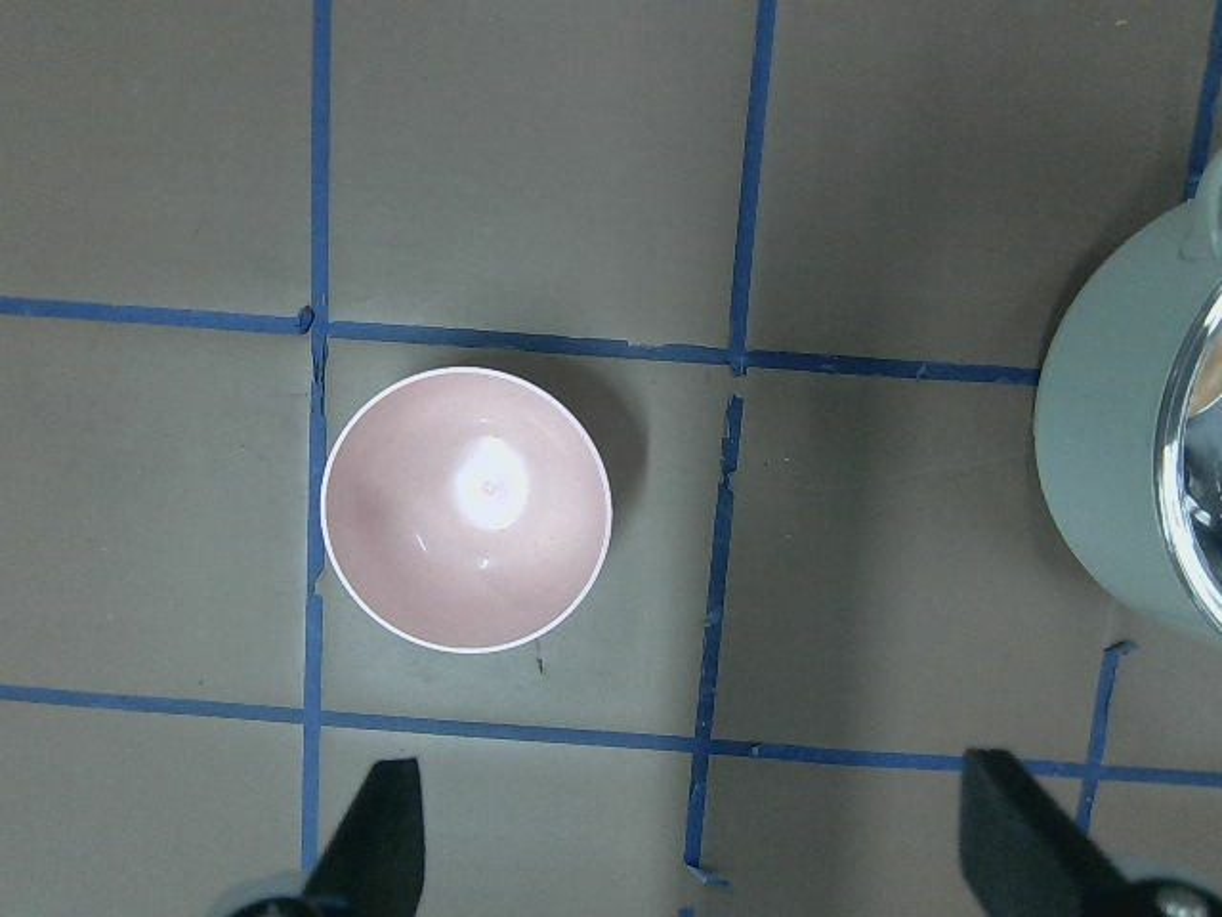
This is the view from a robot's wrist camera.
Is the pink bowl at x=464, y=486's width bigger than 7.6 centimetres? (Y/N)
Y

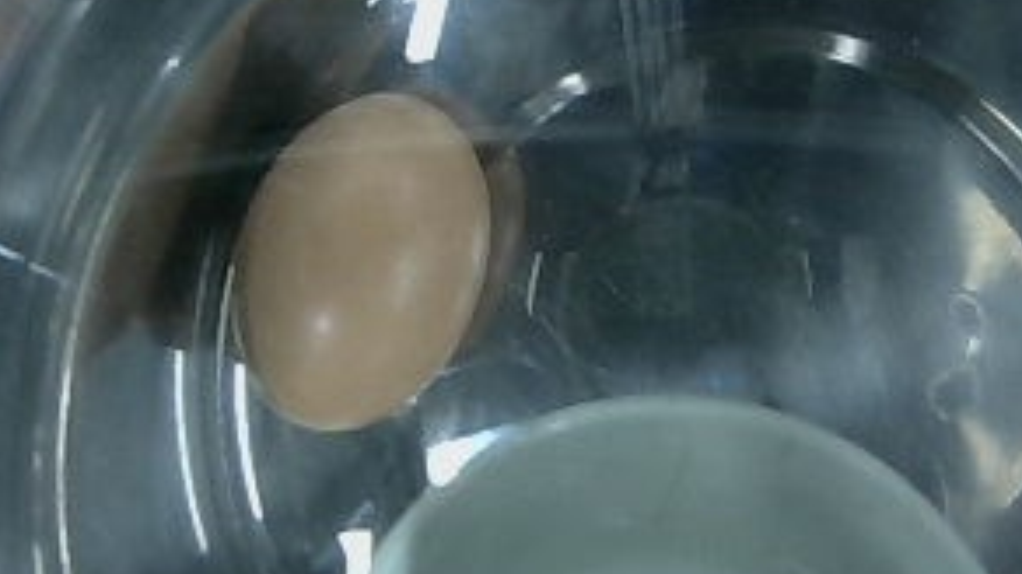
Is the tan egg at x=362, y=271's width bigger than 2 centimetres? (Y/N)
Y

